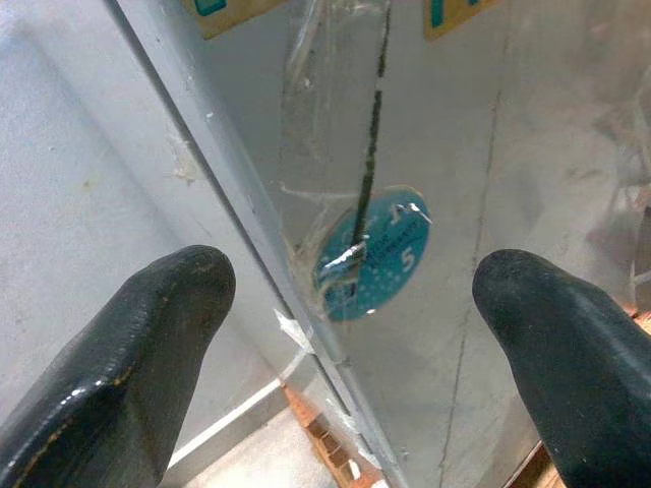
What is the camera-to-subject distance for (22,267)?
0.54 m

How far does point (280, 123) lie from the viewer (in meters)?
0.14

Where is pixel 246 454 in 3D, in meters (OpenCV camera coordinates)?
(-0.172, 0.448, 0.875)

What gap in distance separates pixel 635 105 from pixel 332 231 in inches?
12.89

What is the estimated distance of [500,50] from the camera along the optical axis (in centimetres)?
19.7

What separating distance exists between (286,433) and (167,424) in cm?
90.1

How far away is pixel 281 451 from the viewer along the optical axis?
88.4cm

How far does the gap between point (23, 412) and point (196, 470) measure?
94.0 cm

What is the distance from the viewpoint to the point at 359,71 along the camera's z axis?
150mm

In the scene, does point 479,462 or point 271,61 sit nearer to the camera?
point 271,61

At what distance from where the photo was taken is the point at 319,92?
0.14 m

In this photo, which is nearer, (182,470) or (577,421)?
(577,421)

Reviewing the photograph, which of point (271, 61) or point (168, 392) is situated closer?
point (168, 392)

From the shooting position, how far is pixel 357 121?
159 millimetres

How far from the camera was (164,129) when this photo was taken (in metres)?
0.18

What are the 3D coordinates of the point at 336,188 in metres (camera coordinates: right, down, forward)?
(0.003, -0.022, 0.166)

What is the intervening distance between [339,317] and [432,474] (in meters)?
0.24

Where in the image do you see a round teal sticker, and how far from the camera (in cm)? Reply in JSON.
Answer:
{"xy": [370, 266], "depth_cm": 19.9}
